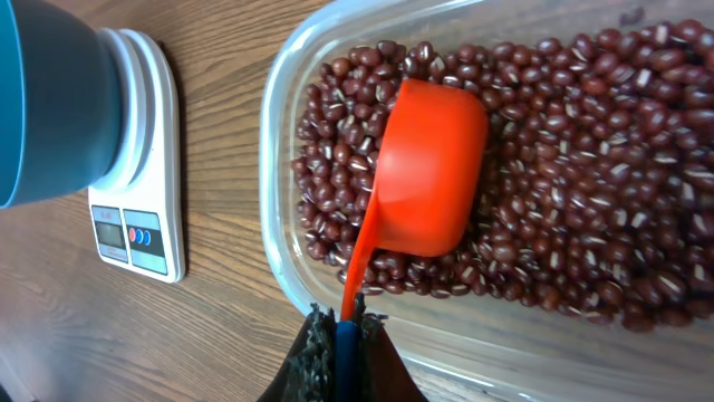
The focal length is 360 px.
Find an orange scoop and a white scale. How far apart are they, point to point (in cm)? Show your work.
Orange scoop: pixel (437, 124), depth ≈ 10.8 cm
White scale: pixel (135, 195), depth ≈ 31.5 cm
Gap across the image ≈ 21.7 cm
Depth gap = 31.5 − 10.8 = 20.7 cm
Straight-line distance = √(gap across the image² + depth gap²) = √(21.7² + 20.7²) = 30.0 cm
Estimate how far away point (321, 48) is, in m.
0.129
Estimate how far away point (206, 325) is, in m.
0.301
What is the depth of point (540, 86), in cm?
12.4
